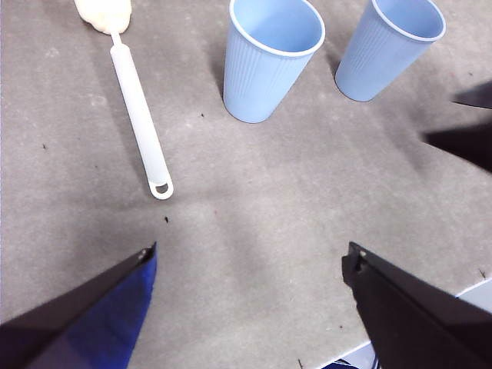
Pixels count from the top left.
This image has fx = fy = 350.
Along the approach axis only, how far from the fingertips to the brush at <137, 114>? about 20.5 centimeters
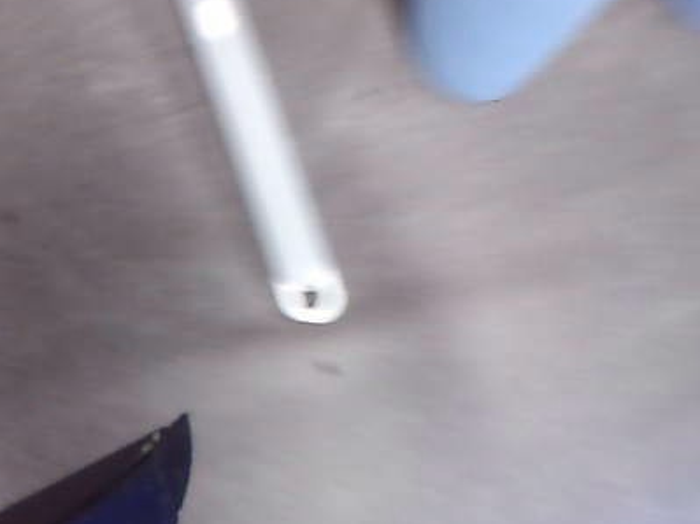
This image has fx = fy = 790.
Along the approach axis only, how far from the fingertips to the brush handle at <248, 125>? about 19.6 centimeters
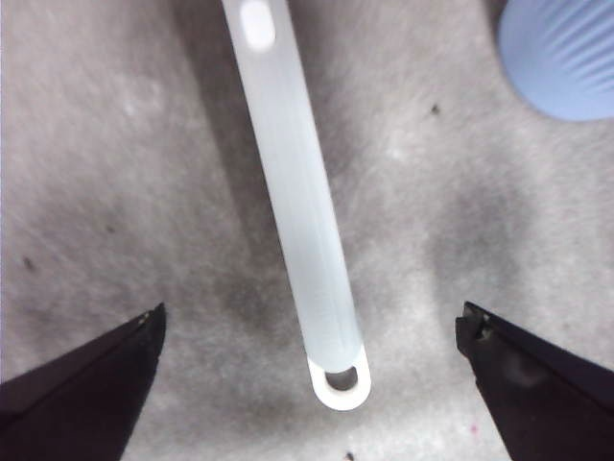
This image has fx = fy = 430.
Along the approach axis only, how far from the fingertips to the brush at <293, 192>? about 1.3 centimeters
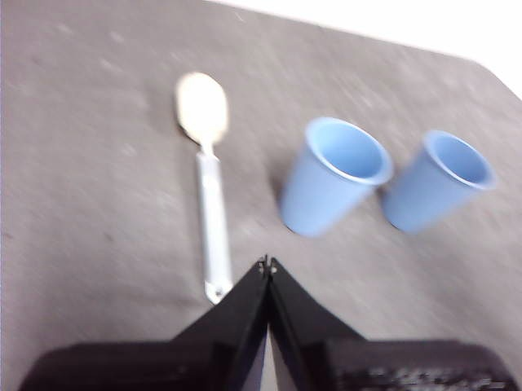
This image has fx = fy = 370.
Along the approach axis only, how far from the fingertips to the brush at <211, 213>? about 21.3 centimeters
